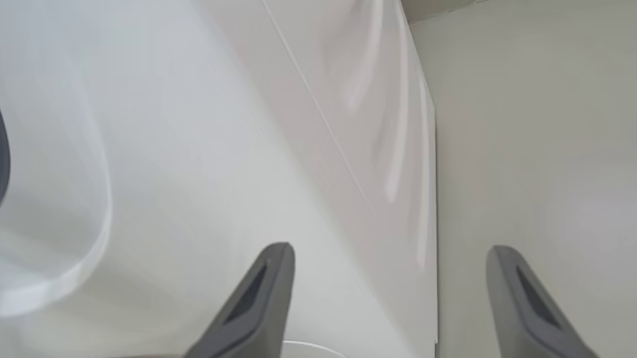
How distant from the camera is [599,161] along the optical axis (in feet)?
1.701

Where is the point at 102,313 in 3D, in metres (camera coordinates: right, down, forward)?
(-0.162, 0.103, 0.393)

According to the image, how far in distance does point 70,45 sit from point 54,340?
1.025 feet

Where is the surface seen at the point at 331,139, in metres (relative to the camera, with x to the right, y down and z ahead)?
(0.009, -0.023, 0.296)

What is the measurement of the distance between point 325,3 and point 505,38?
0.540m

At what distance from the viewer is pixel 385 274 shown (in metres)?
0.341

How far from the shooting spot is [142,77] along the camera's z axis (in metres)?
0.230

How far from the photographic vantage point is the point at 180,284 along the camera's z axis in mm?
348

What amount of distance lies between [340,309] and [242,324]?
0.885 feet

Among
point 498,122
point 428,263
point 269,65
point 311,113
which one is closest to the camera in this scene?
point 269,65

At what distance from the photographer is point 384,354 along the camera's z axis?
1.236 feet

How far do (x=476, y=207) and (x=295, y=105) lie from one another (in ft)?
1.170

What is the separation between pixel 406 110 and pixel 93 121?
0.321m

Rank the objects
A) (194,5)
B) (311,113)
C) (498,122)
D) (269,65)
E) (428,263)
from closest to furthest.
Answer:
(194,5), (269,65), (311,113), (428,263), (498,122)

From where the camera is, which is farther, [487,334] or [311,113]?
[487,334]

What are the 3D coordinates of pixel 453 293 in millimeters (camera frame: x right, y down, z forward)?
(136, 116, 485)

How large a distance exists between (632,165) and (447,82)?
31.6cm

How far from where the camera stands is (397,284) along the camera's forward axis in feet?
1.192

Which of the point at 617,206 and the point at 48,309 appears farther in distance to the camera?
the point at 617,206

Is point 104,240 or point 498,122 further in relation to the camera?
point 498,122

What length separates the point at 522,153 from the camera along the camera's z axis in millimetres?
579

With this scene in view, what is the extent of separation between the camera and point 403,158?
1.492 feet

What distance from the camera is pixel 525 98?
646 mm
